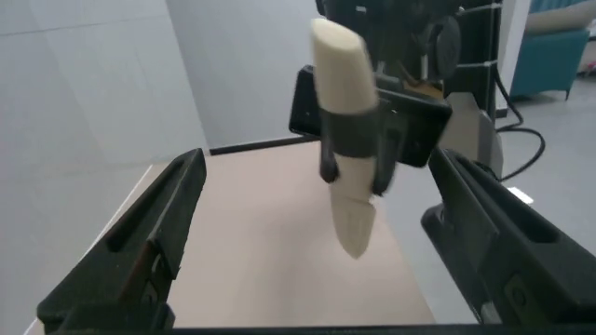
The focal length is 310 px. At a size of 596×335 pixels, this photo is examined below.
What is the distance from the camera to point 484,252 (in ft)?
0.292

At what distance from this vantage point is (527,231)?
0.080m

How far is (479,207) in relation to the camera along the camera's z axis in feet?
0.301

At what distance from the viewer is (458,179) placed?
0.104 metres
